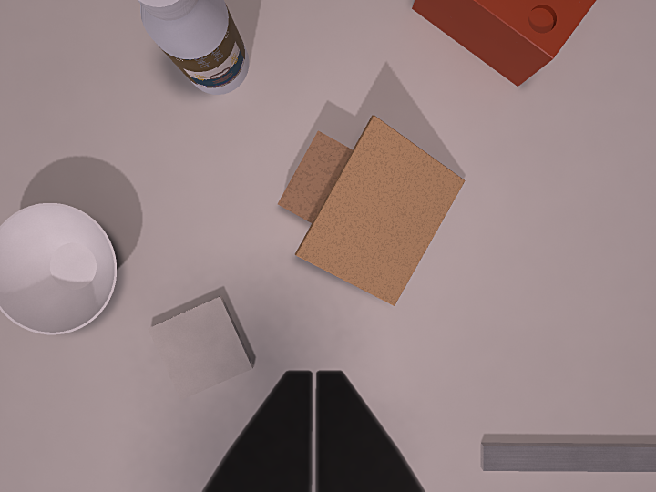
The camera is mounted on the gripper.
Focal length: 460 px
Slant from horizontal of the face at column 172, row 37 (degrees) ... 67
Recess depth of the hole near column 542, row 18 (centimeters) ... 0.4
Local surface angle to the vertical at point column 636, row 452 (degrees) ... 89
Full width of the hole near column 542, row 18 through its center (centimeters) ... 1.6
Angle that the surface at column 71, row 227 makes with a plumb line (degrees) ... 46
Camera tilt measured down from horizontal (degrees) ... 88
